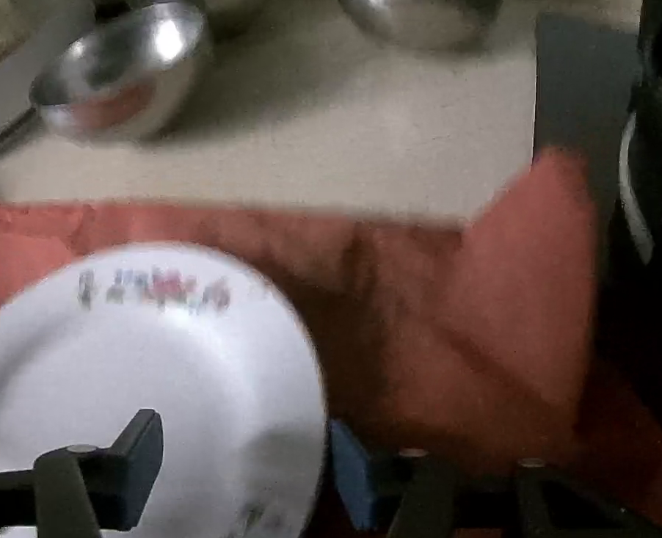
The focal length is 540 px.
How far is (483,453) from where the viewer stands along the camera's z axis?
0.469 ft

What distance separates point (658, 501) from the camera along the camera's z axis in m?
0.126

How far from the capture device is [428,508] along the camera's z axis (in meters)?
0.077

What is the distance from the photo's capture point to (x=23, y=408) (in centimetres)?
18.8

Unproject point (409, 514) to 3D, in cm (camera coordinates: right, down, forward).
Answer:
(1.2, 3.6, 7.5)

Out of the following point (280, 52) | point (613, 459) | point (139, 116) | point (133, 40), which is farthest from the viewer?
point (280, 52)

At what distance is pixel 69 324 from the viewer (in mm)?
207

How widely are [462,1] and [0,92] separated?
0.312 metres

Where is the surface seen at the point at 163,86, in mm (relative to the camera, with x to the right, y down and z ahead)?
(-86, -98, 272)

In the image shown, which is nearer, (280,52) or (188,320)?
(188,320)

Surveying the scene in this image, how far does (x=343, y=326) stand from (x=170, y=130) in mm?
186

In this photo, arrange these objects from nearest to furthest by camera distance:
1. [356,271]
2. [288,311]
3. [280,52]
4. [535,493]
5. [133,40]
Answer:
[535,493], [288,311], [356,271], [133,40], [280,52]

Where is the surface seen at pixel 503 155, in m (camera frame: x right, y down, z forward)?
(0.084, -0.054, 0.252)

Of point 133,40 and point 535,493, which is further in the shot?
point 133,40

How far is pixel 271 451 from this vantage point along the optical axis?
6.15 inches

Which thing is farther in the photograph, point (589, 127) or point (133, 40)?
point (133, 40)

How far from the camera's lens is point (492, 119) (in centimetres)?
27.2

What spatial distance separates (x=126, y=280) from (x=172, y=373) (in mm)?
47

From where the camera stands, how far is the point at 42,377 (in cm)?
19.6

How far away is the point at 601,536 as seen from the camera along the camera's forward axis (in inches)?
2.53

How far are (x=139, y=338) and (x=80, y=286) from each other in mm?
38

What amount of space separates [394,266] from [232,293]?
2.47 inches

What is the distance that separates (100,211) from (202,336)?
11.8 centimetres
